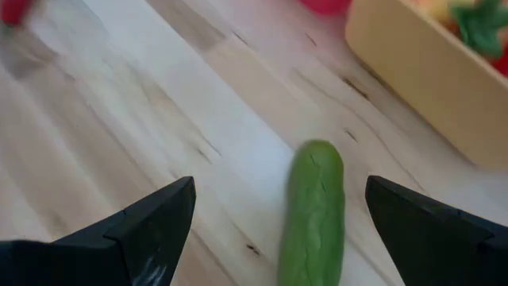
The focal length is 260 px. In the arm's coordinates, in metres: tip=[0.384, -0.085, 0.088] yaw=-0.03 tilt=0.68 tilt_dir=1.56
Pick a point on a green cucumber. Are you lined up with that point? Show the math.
Green cucumber: pixel (313, 210)
Spot straight below the gripper: (272, 207)
Error right in the image ≈ 0.023 m
Error up in the image ≈ -0.005 m
Image right, in the arm's axes = (cos(yaw), sin(yaw)) = (cos(-0.03), sin(-0.03)) = (1.000, -0.030)
Image up, in the arm's axes = (-sin(yaw), cos(yaw)) = (0.030, 1.000)
Move = error right · image right + error up · image up = 0.023 · (1.000, -0.030) + (-0.005) · (0.030, 1.000) = (0.023, -0.006) m
Target = tip + move = (0.384, -0.085) + (0.023, -0.006) = (0.407, -0.091) m
Distance to move = √(0.023² + (-0.006)²) = 0.024 m
Lined up (within 0.02 m)? 0.024 ≥ 0.02, so no
